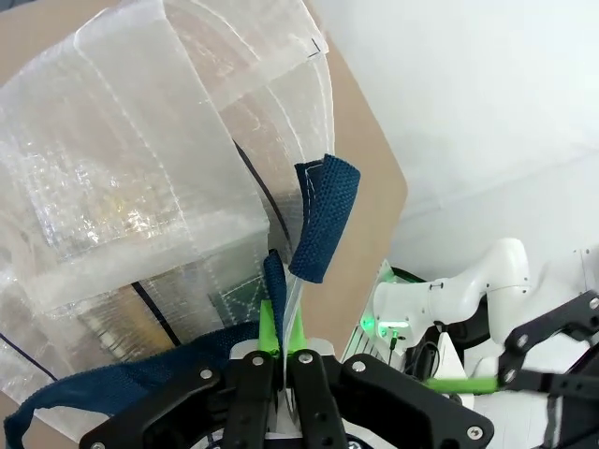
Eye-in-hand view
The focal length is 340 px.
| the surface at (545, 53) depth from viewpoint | 82.9 cm |
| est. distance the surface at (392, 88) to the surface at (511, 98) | 45.6 cm |
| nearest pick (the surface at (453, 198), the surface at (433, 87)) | The surface at (433, 87) |
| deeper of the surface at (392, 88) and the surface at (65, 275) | The surface at (392, 88) |
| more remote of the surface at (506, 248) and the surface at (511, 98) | The surface at (511, 98) |
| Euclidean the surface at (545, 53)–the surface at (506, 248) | 78.7 cm |
